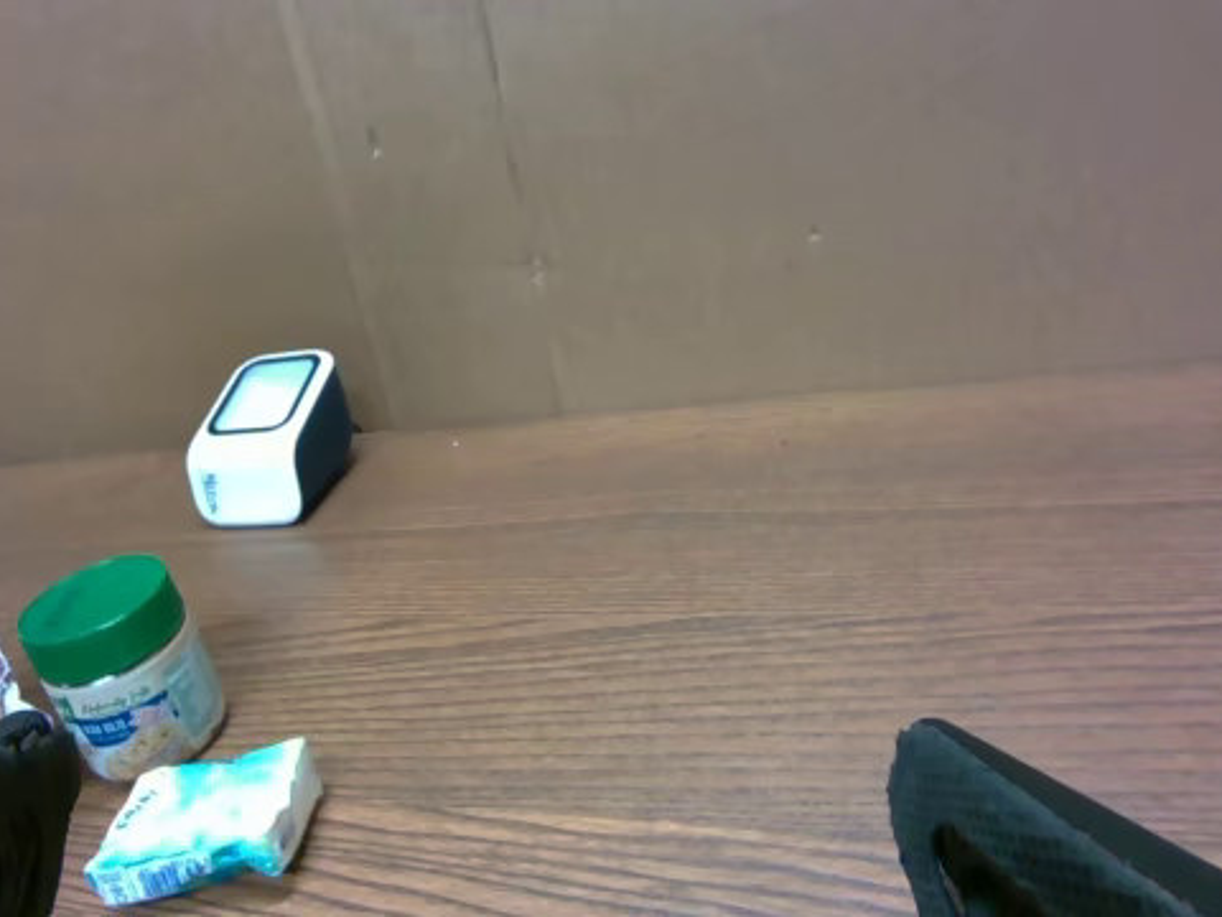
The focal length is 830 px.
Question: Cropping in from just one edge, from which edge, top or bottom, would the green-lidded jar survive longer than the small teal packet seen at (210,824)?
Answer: Bottom.

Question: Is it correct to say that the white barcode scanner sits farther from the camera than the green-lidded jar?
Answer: Yes.

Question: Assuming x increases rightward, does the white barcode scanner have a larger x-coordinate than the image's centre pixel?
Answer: No.

